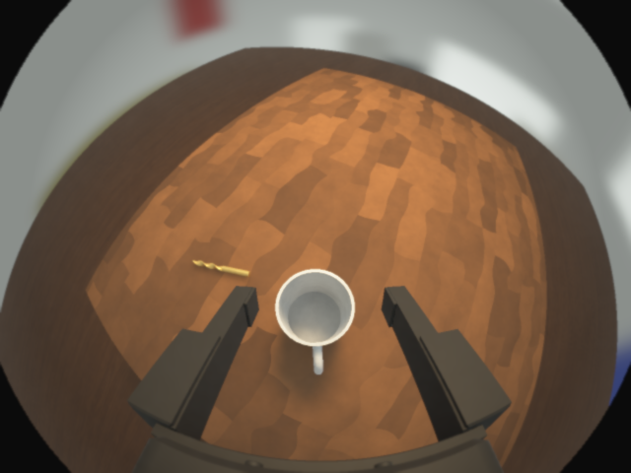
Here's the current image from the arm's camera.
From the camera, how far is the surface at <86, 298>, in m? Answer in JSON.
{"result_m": 0.789}
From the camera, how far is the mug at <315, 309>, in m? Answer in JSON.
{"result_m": 0.298}
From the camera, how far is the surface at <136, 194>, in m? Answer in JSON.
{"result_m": 1.207}
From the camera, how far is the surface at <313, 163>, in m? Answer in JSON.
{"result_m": 0.453}
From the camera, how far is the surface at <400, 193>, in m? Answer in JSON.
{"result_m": 0.415}
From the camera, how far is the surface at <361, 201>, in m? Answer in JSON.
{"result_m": 0.401}
